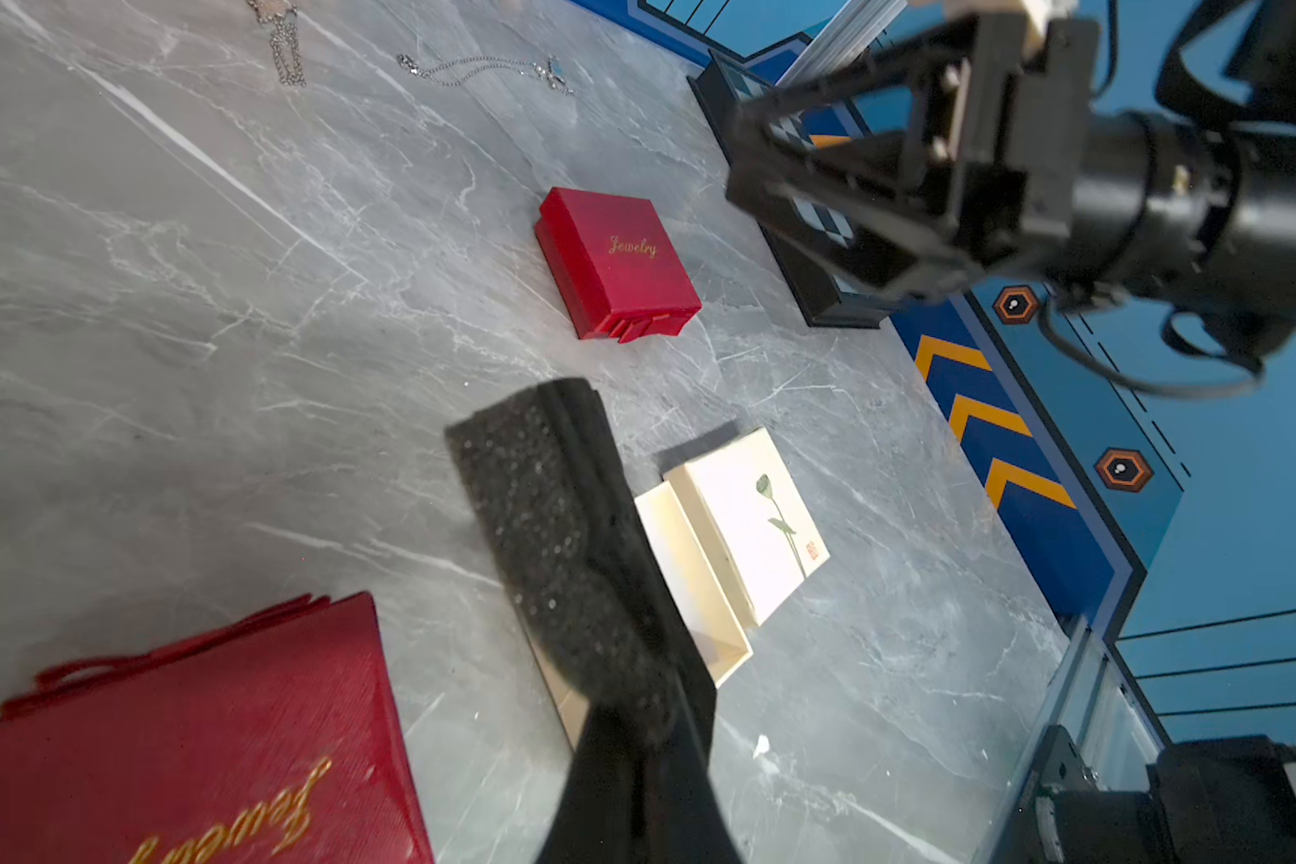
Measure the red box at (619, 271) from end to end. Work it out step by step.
True span ≈ 9.2 cm
Edge pixels: (587, 192), (645, 333)
Apparent span = √((645 - 587)² + (333 - 192)²) = 152 px
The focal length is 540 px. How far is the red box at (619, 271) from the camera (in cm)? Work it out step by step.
Distance = focal length × true span / apparent span = 540 × 9.2 / 152 = 32.7 cm
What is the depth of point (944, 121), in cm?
17.2
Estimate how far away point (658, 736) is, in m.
0.070
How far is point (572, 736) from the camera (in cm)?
21.8
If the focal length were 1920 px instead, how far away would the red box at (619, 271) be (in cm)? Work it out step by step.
Distance = focal length × true span / apparent span = 1920 × 9.2 / 152 = 116.2 cm
